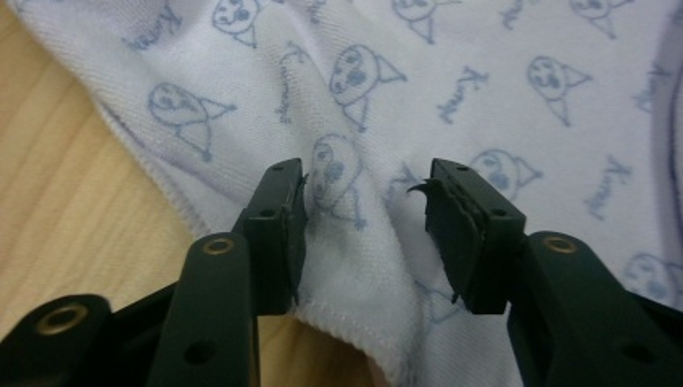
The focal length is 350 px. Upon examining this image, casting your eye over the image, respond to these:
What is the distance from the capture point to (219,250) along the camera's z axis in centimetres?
7.1

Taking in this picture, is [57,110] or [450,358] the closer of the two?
[450,358]

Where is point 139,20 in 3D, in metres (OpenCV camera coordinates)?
(-0.069, -0.060, 0.119)

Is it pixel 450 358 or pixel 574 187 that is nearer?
pixel 450 358

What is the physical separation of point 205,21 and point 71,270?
3.74 inches

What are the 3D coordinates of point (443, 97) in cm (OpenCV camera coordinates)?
(3.7, -3.5, 12.5)

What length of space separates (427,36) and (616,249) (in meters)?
0.098

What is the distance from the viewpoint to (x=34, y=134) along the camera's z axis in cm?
11.5

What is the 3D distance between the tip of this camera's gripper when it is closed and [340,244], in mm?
21

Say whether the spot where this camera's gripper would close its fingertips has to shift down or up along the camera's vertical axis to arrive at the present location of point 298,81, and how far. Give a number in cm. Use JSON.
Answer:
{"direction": "up", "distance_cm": 4.0}

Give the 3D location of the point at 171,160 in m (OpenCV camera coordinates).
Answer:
(-0.050, -0.010, 0.102)

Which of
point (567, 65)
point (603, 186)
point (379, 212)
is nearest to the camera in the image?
point (379, 212)

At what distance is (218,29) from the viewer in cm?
12.8

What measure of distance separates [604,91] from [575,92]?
1.3 cm

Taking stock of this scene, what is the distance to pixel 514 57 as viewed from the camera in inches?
5.54

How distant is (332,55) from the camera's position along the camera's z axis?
0.416 feet

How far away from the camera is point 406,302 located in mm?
93

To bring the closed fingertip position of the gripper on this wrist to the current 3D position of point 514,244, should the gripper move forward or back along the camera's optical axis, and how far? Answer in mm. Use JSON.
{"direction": "back", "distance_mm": 39}

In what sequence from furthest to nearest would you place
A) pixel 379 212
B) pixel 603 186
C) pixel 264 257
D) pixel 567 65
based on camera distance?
pixel 567 65 > pixel 603 186 > pixel 379 212 > pixel 264 257

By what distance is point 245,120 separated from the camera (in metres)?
0.113

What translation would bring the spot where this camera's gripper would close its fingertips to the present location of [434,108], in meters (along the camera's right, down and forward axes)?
(0.023, -0.032, 0.011)

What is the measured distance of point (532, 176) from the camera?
11.8cm

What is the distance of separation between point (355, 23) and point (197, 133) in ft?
0.236

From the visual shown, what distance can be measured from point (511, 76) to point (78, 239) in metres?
0.161

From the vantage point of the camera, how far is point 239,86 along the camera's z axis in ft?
0.388

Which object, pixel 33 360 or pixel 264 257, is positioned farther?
pixel 264 257

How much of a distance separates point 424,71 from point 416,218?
57 millimetres
